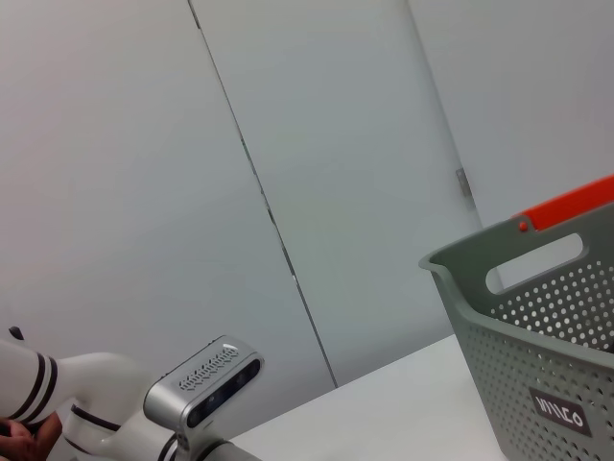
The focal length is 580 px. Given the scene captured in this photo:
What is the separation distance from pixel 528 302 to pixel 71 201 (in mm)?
636

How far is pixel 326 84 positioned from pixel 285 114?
0.08 metres

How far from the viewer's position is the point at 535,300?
0.57 metres

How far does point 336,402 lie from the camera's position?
782 millimetres

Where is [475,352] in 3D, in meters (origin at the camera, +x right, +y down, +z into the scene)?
(0.130, 0.097, 0.471)

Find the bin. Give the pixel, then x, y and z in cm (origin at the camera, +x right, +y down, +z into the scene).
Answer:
(537, 318), at (21.7, 8.4, 56.8)

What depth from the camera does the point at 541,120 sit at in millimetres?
718

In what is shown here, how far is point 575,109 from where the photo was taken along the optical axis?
686 mm

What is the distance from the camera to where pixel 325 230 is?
88.4 centimetres

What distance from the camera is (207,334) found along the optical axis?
0.89 meters

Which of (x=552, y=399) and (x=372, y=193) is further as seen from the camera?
(x=372, y=193)

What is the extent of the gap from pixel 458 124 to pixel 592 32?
0.790 feet

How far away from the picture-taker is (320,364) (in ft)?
2.97

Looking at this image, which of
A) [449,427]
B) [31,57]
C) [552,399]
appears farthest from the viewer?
[31,57]

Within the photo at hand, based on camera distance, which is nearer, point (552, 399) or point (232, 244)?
point (552, 399)

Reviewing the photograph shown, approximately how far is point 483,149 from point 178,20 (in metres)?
0.47

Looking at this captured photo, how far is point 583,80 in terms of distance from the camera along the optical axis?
670 mm

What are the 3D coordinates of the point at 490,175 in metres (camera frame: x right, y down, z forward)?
(0.254, -0.081, 0.835)
